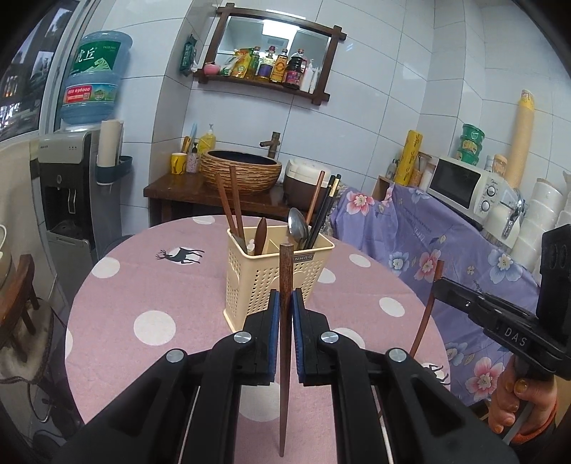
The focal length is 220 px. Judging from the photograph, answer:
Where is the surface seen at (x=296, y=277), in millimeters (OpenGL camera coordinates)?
(14, -52, -301)

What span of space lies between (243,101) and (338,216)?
82.3 cm

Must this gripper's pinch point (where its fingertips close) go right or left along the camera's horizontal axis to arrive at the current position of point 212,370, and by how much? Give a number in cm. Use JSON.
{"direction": "left", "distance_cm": 2.4}

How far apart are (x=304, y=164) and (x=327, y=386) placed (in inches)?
30.70

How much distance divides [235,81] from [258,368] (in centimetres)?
127.6

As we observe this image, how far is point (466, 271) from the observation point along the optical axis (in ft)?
2.065

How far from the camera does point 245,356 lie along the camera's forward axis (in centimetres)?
7.2

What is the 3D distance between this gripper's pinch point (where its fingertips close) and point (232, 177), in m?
0.174

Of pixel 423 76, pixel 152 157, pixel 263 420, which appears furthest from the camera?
pixel 423 76

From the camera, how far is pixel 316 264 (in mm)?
309

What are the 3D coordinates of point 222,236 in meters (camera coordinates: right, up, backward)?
(-0.170, 0.008, -0.566)

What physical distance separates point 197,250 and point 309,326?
45.0 cm

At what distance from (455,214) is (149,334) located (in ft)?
3.657

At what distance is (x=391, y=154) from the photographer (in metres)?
1.296

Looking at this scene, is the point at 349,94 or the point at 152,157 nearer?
the point at 152,157

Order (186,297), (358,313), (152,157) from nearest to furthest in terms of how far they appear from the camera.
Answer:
1. (186,297)
2. (358,313)
3. (152,157)

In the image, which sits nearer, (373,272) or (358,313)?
(358,313)

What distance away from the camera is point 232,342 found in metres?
0.075

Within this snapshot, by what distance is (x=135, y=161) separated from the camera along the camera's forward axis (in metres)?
0.737

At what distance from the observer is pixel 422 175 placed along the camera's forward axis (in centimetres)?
108.9

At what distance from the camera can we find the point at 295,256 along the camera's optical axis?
27.5 cm

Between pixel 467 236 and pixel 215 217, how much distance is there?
956mm

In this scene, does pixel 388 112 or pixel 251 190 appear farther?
pixel 388 112

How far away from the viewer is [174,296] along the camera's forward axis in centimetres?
34.3

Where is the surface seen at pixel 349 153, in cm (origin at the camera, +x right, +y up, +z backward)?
(39.7, 54.2, -126.7)

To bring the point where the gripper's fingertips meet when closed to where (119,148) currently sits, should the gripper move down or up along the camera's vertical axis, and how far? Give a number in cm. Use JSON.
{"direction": "up", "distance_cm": 35.6}

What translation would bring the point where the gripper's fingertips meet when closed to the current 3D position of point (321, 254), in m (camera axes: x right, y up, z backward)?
(0.049, 0.014, -0.172)
